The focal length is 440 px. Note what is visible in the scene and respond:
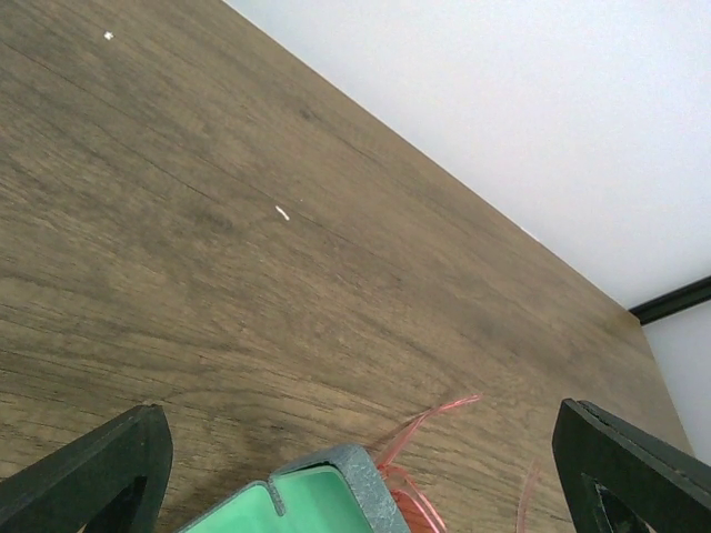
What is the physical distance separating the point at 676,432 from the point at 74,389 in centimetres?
78.6

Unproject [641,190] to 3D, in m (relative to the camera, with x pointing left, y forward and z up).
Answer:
(-0.414, 0.633, 0.117)

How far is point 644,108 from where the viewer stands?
1.752 ft

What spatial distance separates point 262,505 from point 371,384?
12.0 cm

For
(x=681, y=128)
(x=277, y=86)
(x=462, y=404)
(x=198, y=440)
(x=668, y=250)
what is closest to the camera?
(x=198, y=440)

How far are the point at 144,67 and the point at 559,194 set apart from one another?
56.3 centimetres

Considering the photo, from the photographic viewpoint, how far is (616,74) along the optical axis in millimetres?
504

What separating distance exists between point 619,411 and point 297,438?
1.615ft

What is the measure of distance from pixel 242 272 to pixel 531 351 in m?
0.353

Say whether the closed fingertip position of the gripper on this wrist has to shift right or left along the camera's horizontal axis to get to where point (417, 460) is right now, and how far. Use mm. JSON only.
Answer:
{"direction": "right", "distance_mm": 40}

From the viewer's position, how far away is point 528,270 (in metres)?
0.601

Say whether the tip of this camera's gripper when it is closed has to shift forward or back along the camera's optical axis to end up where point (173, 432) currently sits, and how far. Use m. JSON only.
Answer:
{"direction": "forward", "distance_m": 0.123}

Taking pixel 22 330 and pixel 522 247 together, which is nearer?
pixel 22 330

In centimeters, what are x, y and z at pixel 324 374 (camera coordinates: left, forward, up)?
(2.4, 29.6, -7.1)

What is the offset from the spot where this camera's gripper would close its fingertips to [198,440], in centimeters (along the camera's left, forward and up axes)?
(8.4, 12.9, -5.3)

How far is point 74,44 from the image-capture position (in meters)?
0.299

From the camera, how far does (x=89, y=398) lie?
0.663 ft

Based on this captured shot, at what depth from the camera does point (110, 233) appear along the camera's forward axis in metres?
0.248

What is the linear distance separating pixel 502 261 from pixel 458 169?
15.3 centimetres

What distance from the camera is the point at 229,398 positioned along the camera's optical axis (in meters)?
0.246

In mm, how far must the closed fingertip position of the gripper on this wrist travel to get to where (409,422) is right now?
244

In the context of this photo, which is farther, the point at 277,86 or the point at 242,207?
the point at 277,86

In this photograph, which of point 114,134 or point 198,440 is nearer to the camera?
point 198,440

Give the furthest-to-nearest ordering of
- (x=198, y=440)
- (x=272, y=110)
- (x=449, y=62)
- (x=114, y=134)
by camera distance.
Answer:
(x=449, y=62) > (x=272, y=110) > (x=114, y=134) > (x=198, y=440)

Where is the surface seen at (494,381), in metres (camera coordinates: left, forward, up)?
(-0.131, 0.420, -0.108)

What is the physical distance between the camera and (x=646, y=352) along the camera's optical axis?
750 mm

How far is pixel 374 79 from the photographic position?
1.732 feet
